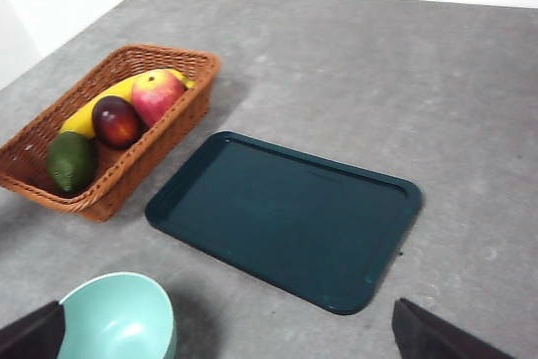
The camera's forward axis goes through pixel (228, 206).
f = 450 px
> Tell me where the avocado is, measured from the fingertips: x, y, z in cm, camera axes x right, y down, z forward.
(-18.2, -8.5, 39.6)
